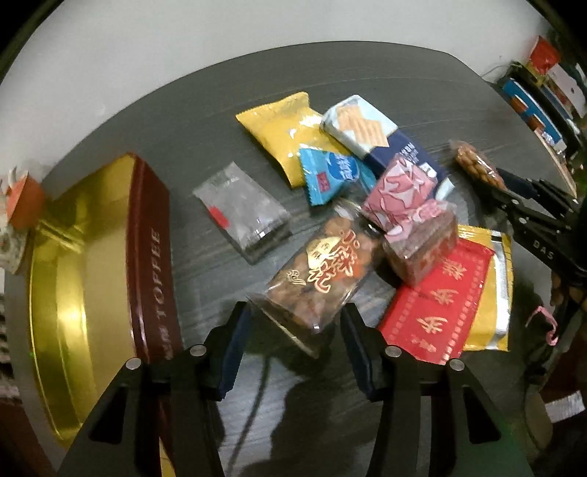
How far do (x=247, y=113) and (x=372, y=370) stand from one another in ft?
0.691

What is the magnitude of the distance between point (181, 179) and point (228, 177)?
6.7 cm

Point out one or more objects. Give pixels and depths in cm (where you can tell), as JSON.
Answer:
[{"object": "twist-snack bag", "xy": [323, 279], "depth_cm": 12.9}, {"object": "clear dark-filled packet", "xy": [244, 211]}]

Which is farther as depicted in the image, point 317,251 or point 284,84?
point 284,84

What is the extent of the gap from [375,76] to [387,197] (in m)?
0.232

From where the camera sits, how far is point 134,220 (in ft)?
0.360

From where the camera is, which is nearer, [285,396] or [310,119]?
[285,396]

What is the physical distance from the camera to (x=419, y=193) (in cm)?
11.7

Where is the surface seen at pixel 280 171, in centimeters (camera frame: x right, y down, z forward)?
(-1.1, -6.0, 17.2)

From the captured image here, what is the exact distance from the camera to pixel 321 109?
0.198 m

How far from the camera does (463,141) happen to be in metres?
0.190

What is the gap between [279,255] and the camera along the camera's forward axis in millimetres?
150

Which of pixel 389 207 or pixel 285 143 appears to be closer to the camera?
pixel 389 207

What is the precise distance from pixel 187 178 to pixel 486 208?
28.2 cm

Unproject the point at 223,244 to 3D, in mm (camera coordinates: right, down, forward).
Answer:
(-50, -3, 154)

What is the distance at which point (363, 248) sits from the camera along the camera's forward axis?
0.445 feet

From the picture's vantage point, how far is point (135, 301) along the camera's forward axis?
95 mm

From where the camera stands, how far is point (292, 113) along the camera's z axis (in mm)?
168
